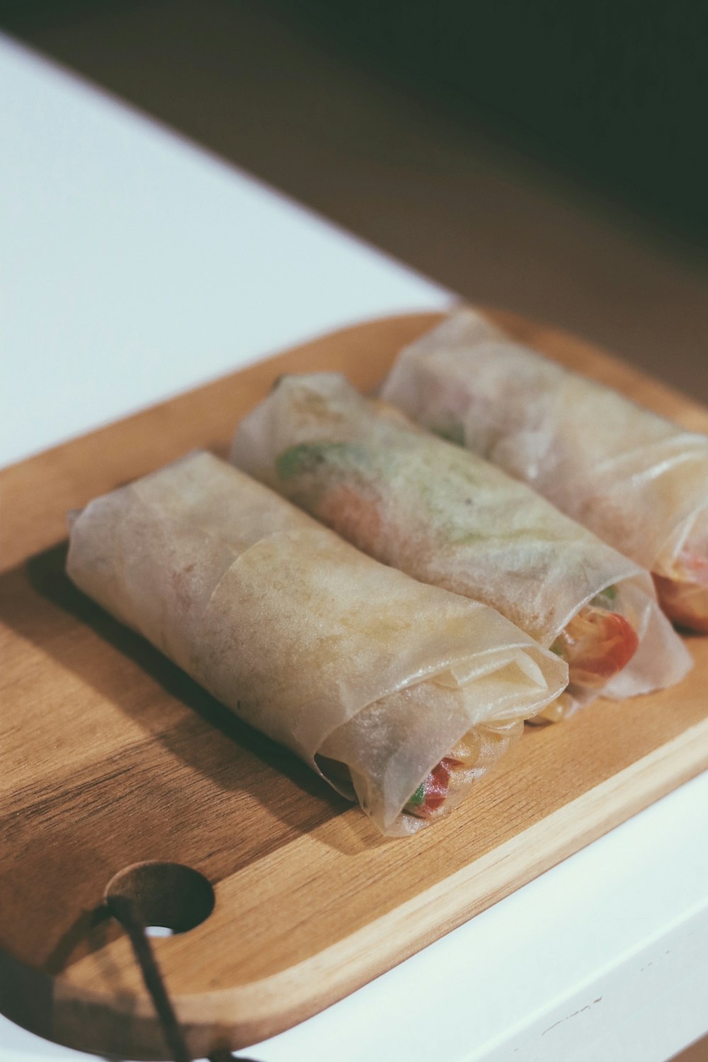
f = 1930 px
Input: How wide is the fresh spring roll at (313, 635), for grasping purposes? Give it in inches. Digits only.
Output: 1.7
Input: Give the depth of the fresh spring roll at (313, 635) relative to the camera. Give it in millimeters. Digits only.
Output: 400
